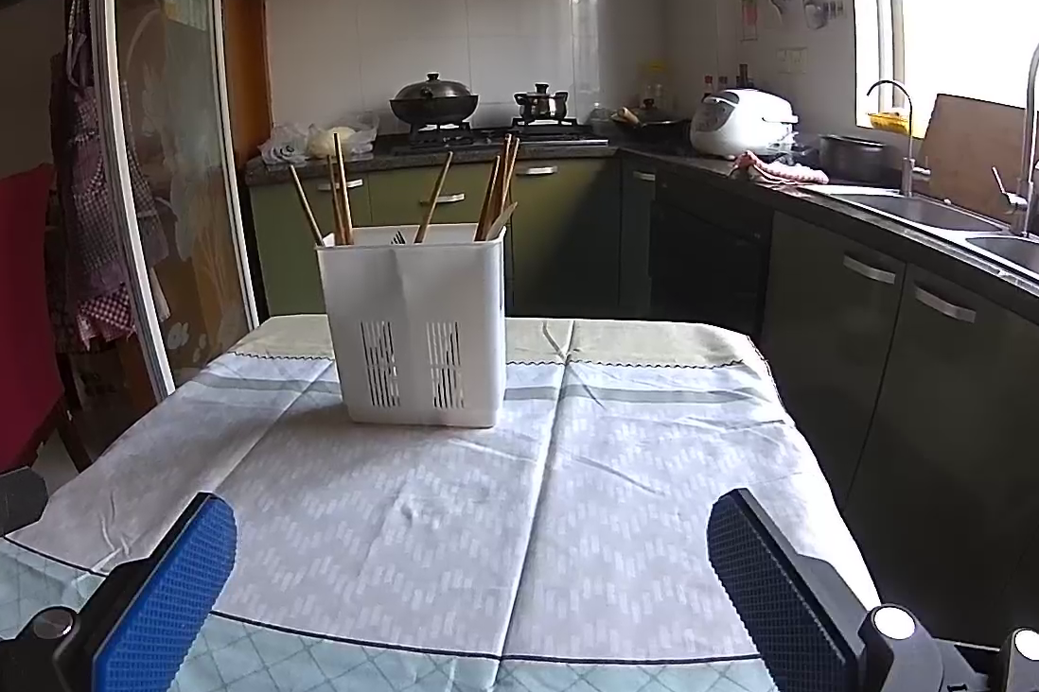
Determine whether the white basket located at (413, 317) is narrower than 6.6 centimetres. no
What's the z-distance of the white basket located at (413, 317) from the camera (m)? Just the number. 0.44
